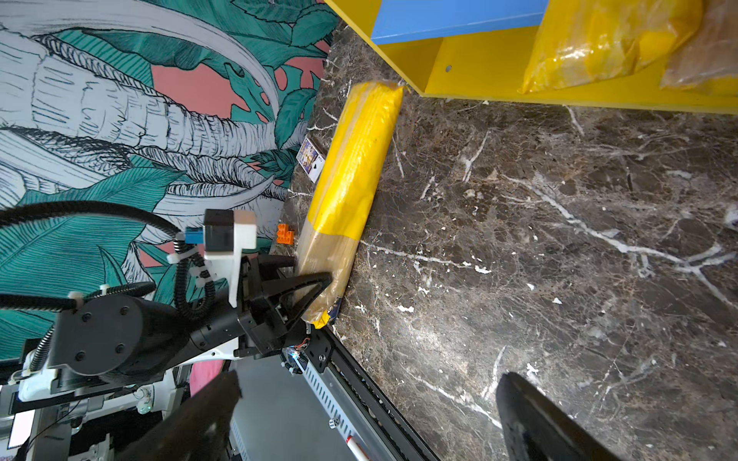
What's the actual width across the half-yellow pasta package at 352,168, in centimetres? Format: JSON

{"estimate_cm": 6.4}

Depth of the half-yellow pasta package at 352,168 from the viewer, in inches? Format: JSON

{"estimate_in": 10.4}

